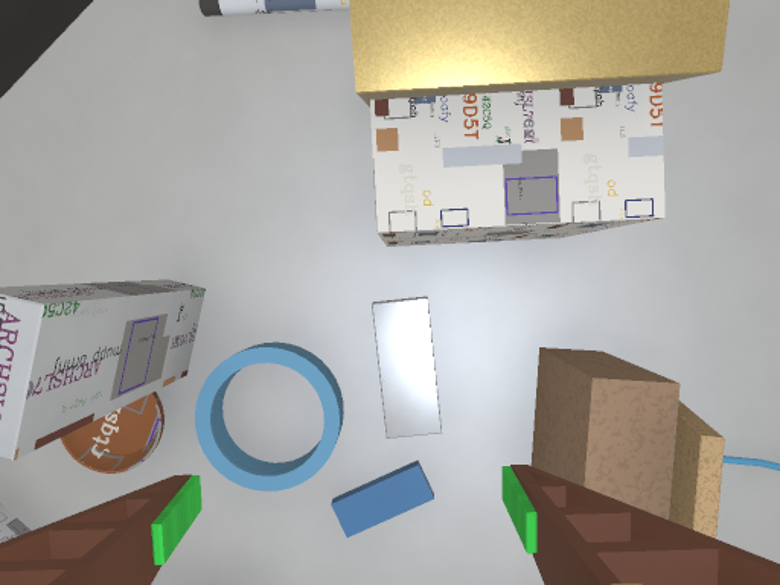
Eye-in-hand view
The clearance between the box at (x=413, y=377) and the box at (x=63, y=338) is 118 millimetres.
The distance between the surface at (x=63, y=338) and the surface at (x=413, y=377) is 204 millimetres.
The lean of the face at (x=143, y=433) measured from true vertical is 89 deg.
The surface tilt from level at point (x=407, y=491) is 0 deg.
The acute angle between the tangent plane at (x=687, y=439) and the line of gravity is 14 deg.
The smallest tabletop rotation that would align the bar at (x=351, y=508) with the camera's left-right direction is 25 deg.
